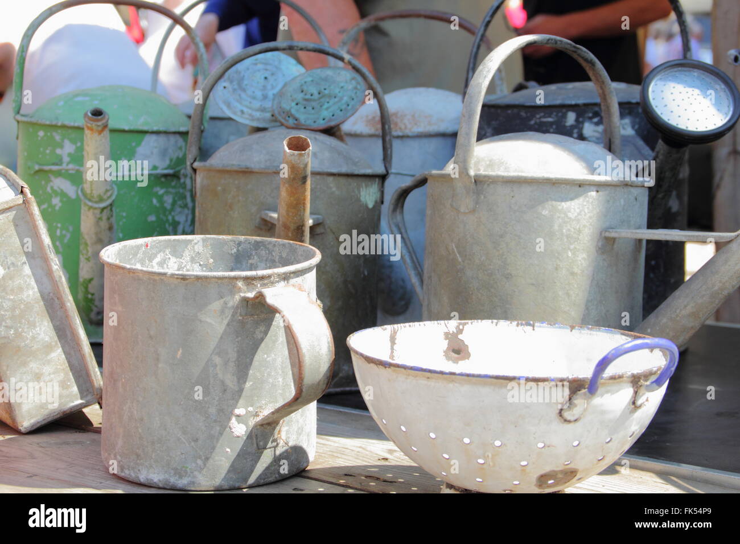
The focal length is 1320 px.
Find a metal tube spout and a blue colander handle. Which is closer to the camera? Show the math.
Metal tube spout: at (95, 213), depth: about 156.8 cm
Blue colander handle: at (636, 347), depth: about 101.5 cm
Depths: 101.5 < 156.8
Answer: blue colander handle
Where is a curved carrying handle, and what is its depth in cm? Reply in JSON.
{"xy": [285, 47], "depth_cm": 154.8}
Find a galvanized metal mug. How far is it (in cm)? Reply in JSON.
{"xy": [212, 361], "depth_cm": 110.9}
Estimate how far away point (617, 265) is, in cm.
131.4
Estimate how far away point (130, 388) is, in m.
1.13
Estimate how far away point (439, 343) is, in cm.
116.9
